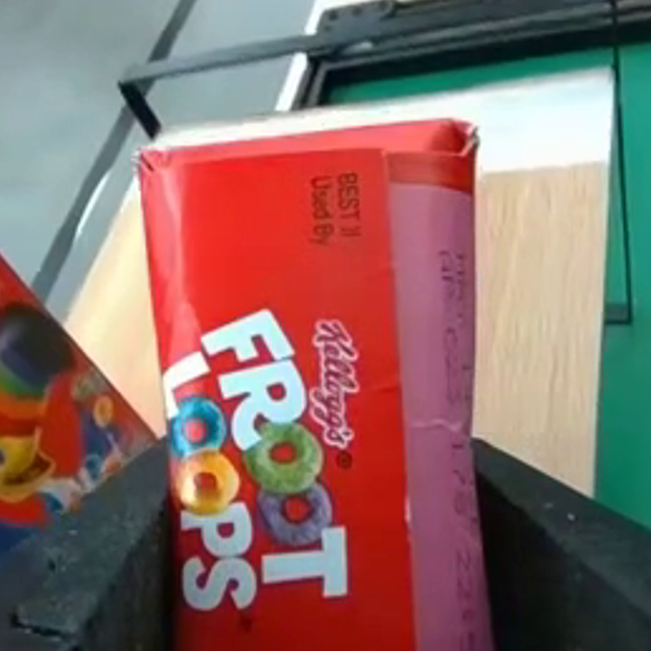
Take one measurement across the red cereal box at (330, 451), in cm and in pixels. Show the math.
True size: about 3.1 cm
Opposite edges: (170, 458), (469, 446)
Size in pixels = sqrt((469 - 170)^2 + (458 - 446)^2) = 299 px
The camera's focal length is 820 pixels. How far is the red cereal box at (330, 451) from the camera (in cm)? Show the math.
Distance = focal length * true size / size in pixels = 820 * 3.1 / 299 = 8.5 cm
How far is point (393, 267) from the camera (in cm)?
8.2
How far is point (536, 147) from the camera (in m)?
0.283
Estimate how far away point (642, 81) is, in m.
0.491
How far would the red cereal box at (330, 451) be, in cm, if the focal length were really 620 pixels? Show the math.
Distance = focal length * true size / size in pixels = 620 * 3.1 / 299 = 6.4 cm
